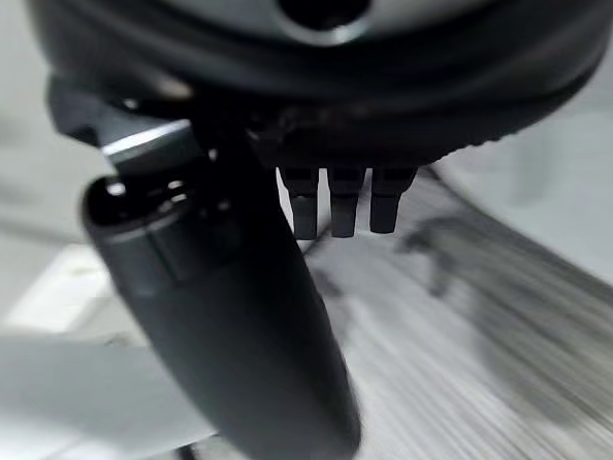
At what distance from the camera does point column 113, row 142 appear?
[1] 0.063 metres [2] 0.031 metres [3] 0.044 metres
1
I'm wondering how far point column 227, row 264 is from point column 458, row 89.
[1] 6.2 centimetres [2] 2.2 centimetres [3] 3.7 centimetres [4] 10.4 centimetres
1
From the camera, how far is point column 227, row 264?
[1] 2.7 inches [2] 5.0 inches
1
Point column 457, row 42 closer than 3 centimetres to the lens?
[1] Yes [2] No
2
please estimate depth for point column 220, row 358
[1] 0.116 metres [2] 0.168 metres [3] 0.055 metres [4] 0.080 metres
4
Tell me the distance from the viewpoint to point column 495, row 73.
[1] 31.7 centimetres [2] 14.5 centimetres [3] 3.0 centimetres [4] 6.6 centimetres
4
